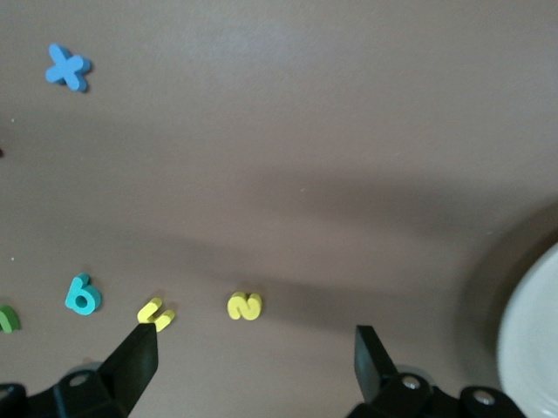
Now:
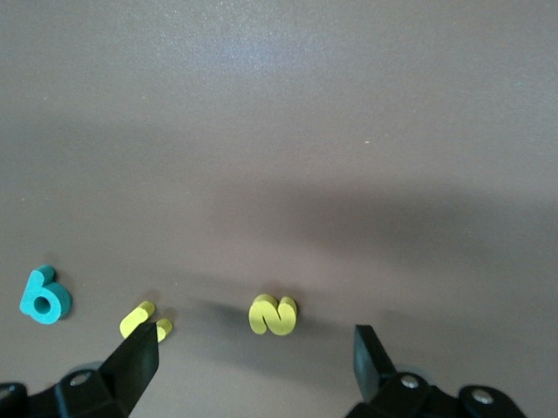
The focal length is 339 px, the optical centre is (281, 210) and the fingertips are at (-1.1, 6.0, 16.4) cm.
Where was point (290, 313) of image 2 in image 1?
[256, 304]
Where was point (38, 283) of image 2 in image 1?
[78, 286]
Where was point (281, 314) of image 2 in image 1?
[250, 305]
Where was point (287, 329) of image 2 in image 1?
[254, 315]
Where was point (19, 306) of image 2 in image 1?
[65, 302]
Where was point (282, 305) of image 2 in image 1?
[250, 299]
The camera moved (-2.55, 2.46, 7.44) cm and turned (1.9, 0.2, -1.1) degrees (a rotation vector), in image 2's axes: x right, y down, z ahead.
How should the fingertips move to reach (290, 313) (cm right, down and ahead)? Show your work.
In image 1: (256, 304)
Lens distortion: small
Corrected for the turn = (256, 304) rotated by (-1.9, -0.2, 1.1) degrees = (253, 316)
Shift in x = 253 - 290 = -37 px
Pixels from centre = 253 - 281 = -28 px
Depth = (focal length · move right - pixels from centre · move ahead) / shift = (339 · (-2.55) - (-28) · 7.44) / (-37) = (-864.45 - (-208.32)) / (-37) = -656.13 / (-37) = 17.7 cm
Right of the camera = (x - centre x) · depth / focal length = (290 - 281) · 17.7 / 339 = 0.5 cm
Down from the camera = (y - centre y) · depth / focal length = (313 - 210) · 17.7 / 339 = 5.4 cm
Offset = (right, down, depth) - fingertips = (0.5, 5.4, 17.7) - (-1.1, 6.0, 16.4) = (1.6, -0.6, 1.3) cm
Between the fingers? maybe
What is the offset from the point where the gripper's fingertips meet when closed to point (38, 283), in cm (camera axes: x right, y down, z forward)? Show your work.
In image 1: (78, 286)
Lens distortion: small
Corrected for the turn = (78, 286) rotated by (-1.9, -0.2, 1.1) degrees = (73, 294)
Shift in x = 73 - 38 = 35 px
Pixels from centre = 73 - 281 = -208 px
Depth = (focal length · move right - pixels from centre · move ahead) / shift = (339 · (-2.55) - (-208) · 7.44) / 35 = (-864.45 - (-1547.52)) / 35 = 683.07 / 35 = 19.5 cm
Right of the camera ≈ -14.1 cm
Down from the camera ≈ 4.3 cm
Offset = (right, down, depth) - fingertips = (-14.1, 4.3, 19.5) - (-1.1, 6.0, 16.4) = (-13.0, -1.7, 3.1) cm
Between the fingers? no
